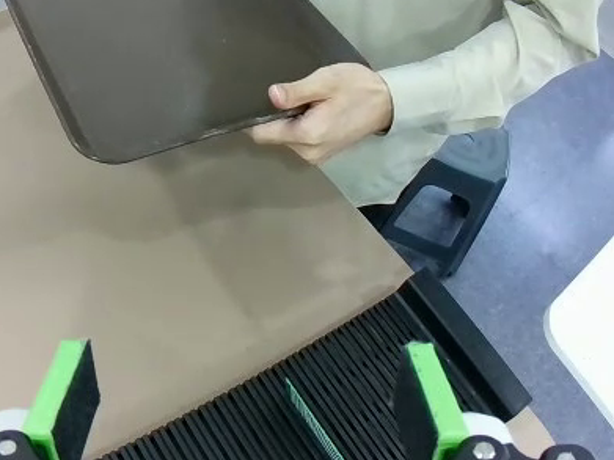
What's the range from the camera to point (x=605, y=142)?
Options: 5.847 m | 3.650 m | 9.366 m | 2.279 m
2.279 m
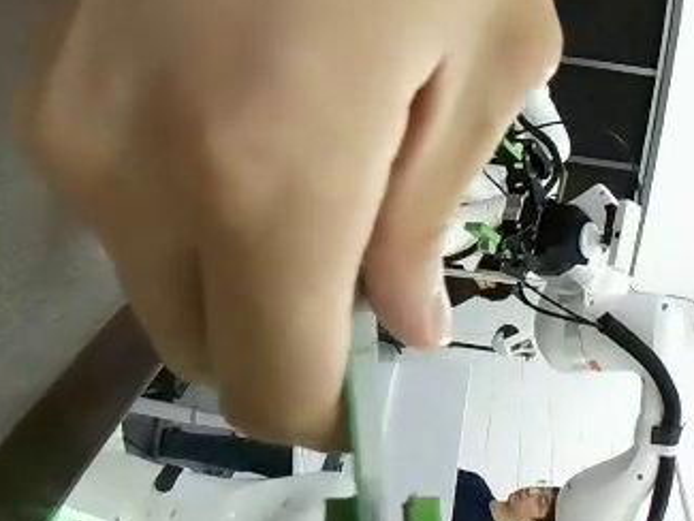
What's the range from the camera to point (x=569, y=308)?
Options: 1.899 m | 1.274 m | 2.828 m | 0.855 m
0.855 m
